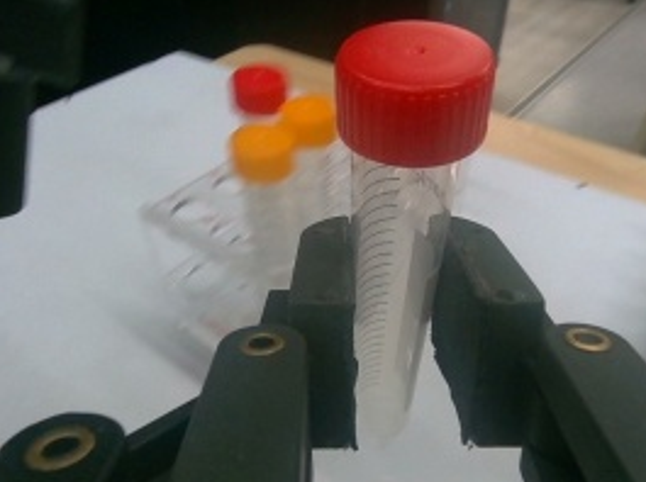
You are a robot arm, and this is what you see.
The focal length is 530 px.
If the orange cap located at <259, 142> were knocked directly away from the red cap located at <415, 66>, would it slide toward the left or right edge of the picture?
Left
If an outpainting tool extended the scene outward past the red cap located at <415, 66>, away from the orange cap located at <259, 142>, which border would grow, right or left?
Right
